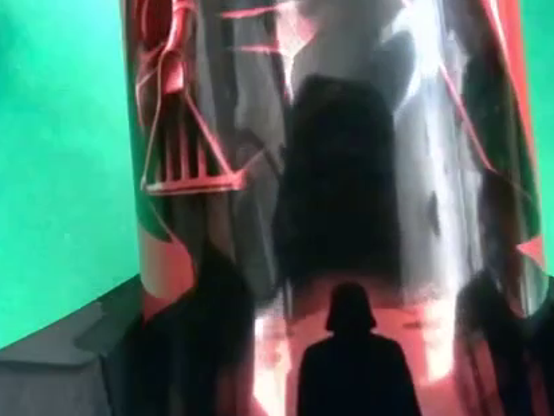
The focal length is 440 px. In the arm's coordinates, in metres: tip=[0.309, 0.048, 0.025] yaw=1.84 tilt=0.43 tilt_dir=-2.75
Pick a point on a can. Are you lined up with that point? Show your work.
Can: pixel (346, 277)
Spot straight below the gripper: (345, 267)
Gap right in the image: about -0.001 m
Gap up in the image: about 0.002 m
Image right, in the arm's axes = (cos(yaw), sin(yaw)) = (cos(1.84), sin(1.84)) = (-0.266, 0.964)
Image up, in the arm's axes = (-sin(yaw), cos(yaw)) = (-0.964, -0.266)
Move = gap right * image right + gap up * image up = -0.001 * (-0.266, 0.964) + 0.002 * (-0.964, -0.266) = (-0.002, -0.001) m
New position = tip + move = (0.309, 0.048) + (-0.002, -0.001) = (0.307, 0.047) m
Distance to move = sqrt((-0.002)^2 + (-0.001)^2) = 0.002 m
Lined up (within 0.02 m)? 0.002 < 0.02, so yes
